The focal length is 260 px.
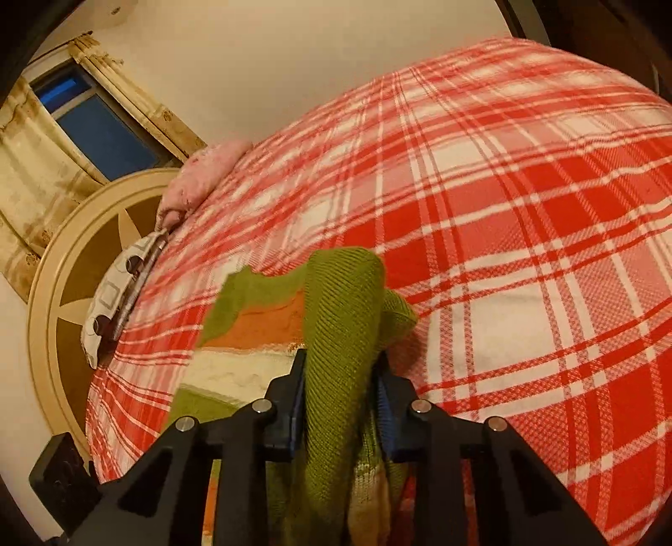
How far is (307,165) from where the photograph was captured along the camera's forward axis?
41.7cm

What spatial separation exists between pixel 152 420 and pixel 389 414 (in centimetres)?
35.5

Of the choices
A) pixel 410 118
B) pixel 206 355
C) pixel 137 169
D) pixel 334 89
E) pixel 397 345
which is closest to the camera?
pixel 397 345

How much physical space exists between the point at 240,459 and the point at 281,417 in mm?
23

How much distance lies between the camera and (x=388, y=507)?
75mm

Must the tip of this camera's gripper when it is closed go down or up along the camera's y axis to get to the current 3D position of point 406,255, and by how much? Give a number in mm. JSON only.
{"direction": "up", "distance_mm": 58}

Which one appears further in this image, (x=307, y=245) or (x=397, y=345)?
(x=307, y=245)

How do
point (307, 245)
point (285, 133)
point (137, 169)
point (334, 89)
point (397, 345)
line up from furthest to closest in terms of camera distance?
point (334, 89), point (137, 169), point (285, 133), point (307, 245), point (397, 345)

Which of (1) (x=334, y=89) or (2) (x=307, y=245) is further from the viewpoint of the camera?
(1) (x=334, y=89)

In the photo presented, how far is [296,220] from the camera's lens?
0.982ft

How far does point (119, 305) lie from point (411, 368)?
0.982 meters

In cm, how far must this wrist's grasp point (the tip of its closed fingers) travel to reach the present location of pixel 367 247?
9.6

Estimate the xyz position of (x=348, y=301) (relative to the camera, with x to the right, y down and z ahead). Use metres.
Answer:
(0.004, 0.005, 0.093)

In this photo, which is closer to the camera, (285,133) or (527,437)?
(527,437)

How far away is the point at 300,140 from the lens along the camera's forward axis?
575 mm

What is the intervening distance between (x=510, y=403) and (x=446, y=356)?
4.2 cm

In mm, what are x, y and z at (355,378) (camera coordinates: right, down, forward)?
(6, 32, 86)

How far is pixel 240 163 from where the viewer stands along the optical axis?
955 millimetres

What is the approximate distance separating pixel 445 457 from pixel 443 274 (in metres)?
0.111

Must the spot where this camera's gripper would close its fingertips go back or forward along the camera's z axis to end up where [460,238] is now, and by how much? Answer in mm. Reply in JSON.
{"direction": "forward", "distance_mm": 22}

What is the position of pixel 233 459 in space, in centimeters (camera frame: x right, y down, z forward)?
(-2.7, 4.5, 5.2)

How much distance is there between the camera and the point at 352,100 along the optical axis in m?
0.624

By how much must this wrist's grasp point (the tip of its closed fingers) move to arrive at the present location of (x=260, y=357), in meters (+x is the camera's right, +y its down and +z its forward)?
(-0.050, 0.007, 0.024)

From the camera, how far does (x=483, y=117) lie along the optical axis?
213 millimetres

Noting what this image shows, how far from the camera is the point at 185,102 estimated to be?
1161 millimetres

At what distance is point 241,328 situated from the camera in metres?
0.188

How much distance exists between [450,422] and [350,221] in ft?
0.624
